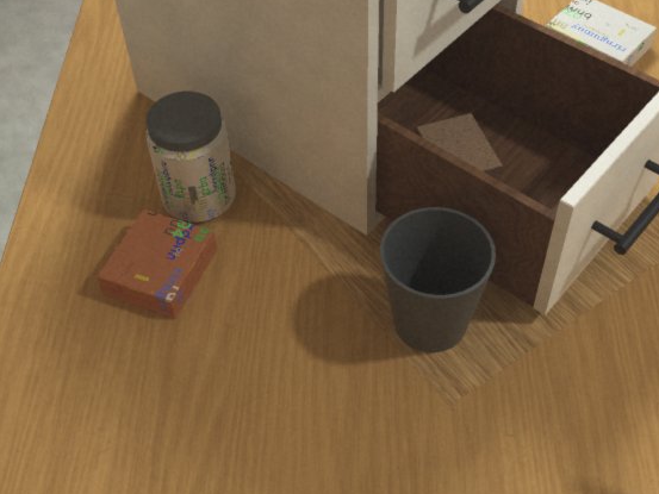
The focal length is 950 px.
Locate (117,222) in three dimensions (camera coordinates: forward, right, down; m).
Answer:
(0.914, -0.203, -0.024)

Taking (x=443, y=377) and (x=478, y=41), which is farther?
(x=478, y=41)

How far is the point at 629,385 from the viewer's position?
2.591ft

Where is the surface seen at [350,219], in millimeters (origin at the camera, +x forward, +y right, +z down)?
(896, 20, -26)

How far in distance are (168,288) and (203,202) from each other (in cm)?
9.8

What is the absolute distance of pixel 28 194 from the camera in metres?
0.94

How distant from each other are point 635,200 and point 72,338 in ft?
1.72

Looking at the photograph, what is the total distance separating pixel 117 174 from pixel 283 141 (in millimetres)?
182

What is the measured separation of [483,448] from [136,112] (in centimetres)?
51.1

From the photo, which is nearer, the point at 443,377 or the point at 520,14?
the point at 443,377

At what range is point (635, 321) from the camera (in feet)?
2.72

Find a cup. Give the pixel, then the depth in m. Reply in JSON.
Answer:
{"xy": [435, 268], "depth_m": 0.828}

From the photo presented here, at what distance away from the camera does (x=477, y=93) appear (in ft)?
3.23

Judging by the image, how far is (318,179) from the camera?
2.917 ft

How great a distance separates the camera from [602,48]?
101.2 centimetres

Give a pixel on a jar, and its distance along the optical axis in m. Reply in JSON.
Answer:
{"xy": [191, 156], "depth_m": 0.837}

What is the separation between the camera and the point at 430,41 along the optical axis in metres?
0.77

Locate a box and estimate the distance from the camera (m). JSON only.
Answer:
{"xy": [604, 29], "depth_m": 1.031}

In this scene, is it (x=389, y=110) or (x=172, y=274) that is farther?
(x=389, y=110)

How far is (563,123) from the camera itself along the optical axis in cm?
92.8
